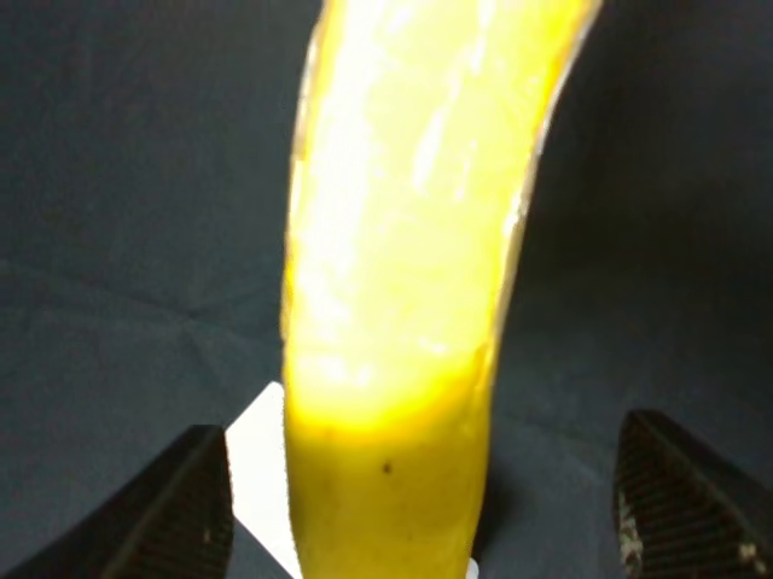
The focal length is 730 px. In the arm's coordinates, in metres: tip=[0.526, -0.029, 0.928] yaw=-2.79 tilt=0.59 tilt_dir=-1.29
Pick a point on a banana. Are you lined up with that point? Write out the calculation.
Banana: pixel (399, 303)
Going straight down, the gripper lands at: (413, 472)
Gap right in the picture ≈ -0.004 m
Gap up in the picture ≈ 0.023 m
Picture right, in the arm's axes = (cos(yaw), sin(yaw)) = (cos(-2.79), sin(-2.79)) = (-0.939, -0.344)
Picture up, in the arm's axes = (-sin(yaw), cos(yaw)) = (0.344, -0.939)
Move = gap right × picture right + gap up × picture up = -0.004 × (-0.939, -0.344) + 0.023 × (0.344, -0.939) = (0.012, -0.020) m
New position = tip + move = (0.526, -0.029) + (0.012, -0.020) = (0.538, -0.049) m
Length of the move = √(0.012² + (-0.020)²) = 0.023 m
Lined up (within 0.02 m)? 0.023 ≥ 0.02, so no
